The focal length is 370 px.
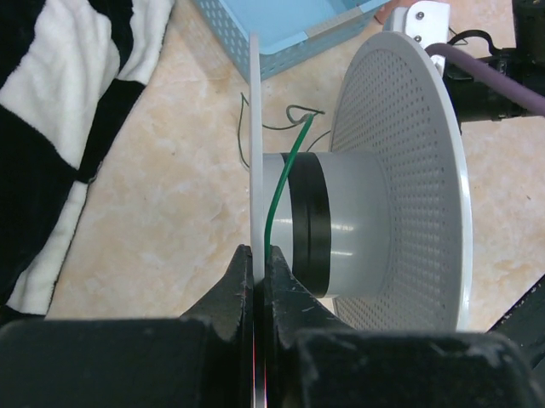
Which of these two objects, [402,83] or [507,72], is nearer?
[402,83]

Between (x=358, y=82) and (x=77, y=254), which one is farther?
(x=77, y=254)

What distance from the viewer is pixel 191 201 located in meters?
0.428

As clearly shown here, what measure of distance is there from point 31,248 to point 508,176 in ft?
1.939

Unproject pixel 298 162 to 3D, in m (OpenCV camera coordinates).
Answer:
(0.012, -0.020, 0.176)

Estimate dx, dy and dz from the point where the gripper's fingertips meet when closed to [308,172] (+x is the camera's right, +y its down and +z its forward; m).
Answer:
(0.022, -0.034, 0.022)

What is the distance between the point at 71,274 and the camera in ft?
1.264

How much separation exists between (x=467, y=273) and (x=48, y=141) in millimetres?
360

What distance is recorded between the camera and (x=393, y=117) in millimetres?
157

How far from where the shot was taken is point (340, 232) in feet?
0.541

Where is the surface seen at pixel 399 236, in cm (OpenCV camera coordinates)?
(5.2, 1.4, 15.3)

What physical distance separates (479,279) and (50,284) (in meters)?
0.501

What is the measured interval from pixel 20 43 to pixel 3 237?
0.535 feet

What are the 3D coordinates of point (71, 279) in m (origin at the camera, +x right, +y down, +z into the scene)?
(-0.215, 0.081, 0.384)

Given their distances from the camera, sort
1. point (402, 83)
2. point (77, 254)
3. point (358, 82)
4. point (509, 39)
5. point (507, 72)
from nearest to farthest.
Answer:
point (402, 83) → point (358, 82) → point (507, 72) → point (77, 254) → point (509, 39)

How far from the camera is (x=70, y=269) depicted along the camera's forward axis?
1.268ft

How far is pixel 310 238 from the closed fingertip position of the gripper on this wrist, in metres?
0.026

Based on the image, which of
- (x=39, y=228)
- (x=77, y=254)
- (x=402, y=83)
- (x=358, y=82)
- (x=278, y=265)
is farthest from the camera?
(x=77, y=254)

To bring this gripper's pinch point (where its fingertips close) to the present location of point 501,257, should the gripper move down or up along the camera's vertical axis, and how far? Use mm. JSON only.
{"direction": "down", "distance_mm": 50}

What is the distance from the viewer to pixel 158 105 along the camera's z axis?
1.468 ft

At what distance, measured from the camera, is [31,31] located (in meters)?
0.303

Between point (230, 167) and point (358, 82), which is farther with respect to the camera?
point (230, 167)

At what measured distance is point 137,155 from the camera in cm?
42.9

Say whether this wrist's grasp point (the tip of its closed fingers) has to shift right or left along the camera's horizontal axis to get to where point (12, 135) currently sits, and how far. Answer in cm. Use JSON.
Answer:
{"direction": "left", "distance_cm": 21.4}

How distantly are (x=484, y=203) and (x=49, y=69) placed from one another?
529mm

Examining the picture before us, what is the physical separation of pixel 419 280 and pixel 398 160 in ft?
0.161

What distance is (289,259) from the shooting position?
165 millimetres
